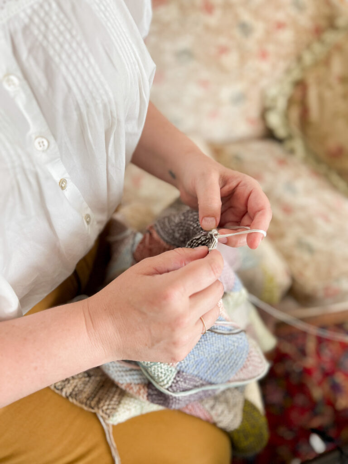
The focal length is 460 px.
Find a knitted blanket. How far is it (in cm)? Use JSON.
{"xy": [192, 374], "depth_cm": 40.7}
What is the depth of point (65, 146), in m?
0.354
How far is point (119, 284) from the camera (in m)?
0.341
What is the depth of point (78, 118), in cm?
34.7
